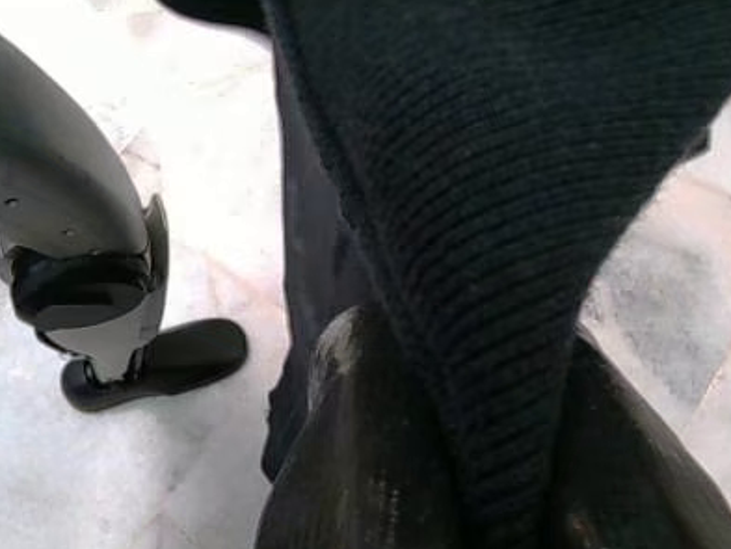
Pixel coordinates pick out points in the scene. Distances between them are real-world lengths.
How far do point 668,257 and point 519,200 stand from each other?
34.58 inches

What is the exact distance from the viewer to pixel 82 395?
76.6 centimetres

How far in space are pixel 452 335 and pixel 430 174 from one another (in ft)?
0.047

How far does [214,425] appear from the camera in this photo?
0.776 m

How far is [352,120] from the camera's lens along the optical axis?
7.2 cm

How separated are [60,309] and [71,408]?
0.378m

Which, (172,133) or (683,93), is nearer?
(683,93)

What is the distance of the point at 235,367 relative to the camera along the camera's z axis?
0.790 meters

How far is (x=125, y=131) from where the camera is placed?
2.972 feet

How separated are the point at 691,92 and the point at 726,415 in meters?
0.838

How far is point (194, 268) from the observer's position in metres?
0.840

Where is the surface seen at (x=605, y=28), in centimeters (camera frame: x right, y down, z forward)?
(2.2, -2.2, 7.0)

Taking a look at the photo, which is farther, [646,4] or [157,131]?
[157,131]

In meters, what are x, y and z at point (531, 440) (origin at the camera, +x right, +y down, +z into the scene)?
(0.013, 0.013, 0.057)

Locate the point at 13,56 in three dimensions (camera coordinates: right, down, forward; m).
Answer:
(-0.152, -0.094, 0.331)

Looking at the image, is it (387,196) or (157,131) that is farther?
(157,131)

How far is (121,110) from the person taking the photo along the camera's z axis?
36.15 inches

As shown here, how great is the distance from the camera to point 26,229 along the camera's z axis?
37.4 cm

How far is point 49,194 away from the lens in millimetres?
360

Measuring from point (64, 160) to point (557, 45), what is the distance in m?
0.331
